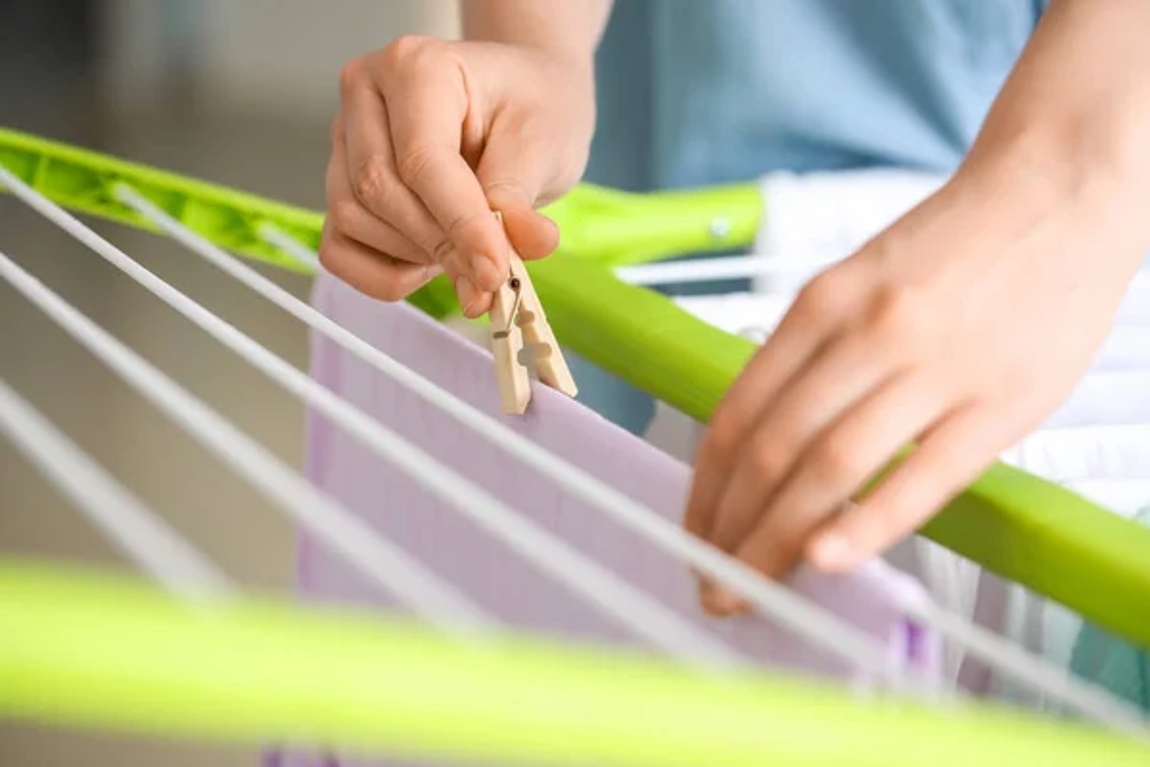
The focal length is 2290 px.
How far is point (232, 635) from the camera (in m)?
0.464
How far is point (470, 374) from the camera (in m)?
0.808
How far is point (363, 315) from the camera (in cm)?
90.6
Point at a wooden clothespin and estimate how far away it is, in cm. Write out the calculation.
Location: (524, 342)
Opposite edges: (499, 213), (526, 409)
Apparent span = √((526 - 499)² + (409 - 213)²) = 198 px
Real span ≈ 6.6 cm
Distance = focal length · real span / apparent span = 2290 · 6.6 / 198 = 76.3 cm
